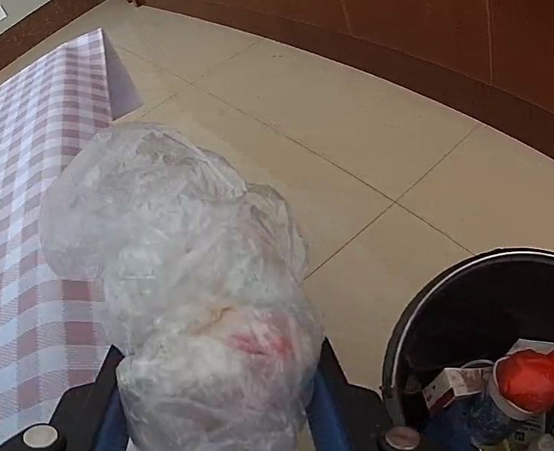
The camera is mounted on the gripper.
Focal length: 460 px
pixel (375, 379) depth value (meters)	0.599
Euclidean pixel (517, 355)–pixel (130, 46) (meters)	1.759
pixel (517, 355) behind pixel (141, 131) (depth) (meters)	0.280
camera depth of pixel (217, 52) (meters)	1.390
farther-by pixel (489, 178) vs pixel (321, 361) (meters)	0.662
